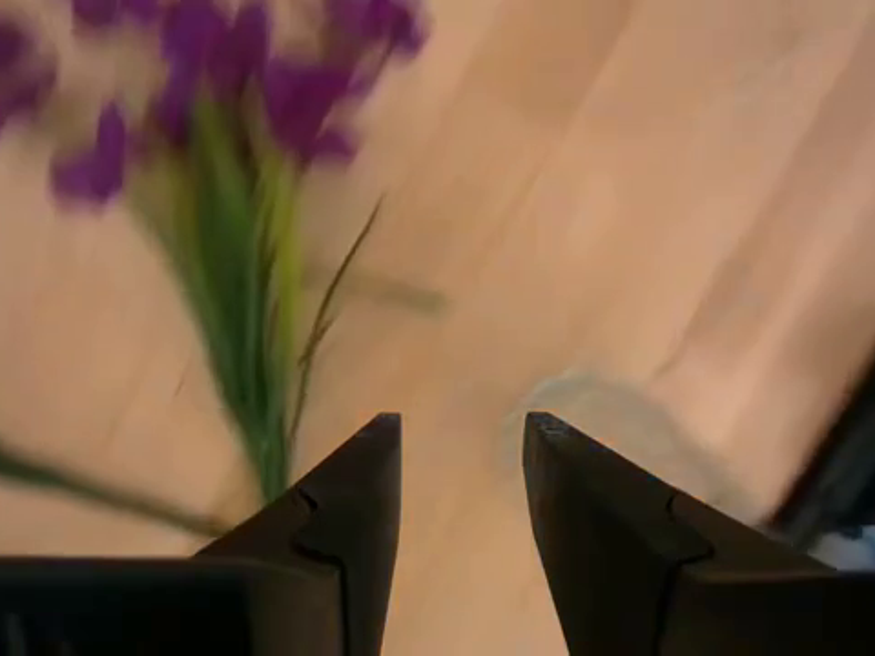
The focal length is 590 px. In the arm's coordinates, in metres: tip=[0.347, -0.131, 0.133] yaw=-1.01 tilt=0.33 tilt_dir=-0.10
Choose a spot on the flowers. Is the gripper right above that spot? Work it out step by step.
Flowers: at (239, 203)
Where the gripper would land: (349, 352)
Gap right in the picture ≈ -0.042 m
Gap up in the picture ≈ 0.058 m
Picture right, in the arm's axes = (cos(yaw), sin(yaw)) = (cos(-1.01), sin(-1.01)) = (0.532, -0.847)
Picture up, in the arm's axes = (-sin(yaw), cos(yaw)) = (0.847, 0.532)
Move = gap right × picture right + gap up × picture up = -0.042 × (0.532, -0.847) + 0.058 × (0.847, 0.532) = (0.027, 0.066) m
New position = tip + move = (0.347, -0.131) + (0.027, 0.066) = (0.374, -0.065) m
Distance to move = √(0.027² + 0.066²) = 0.071 m
Lined up (within 0.02 m)? 0.071 ≥ 0.02, so no
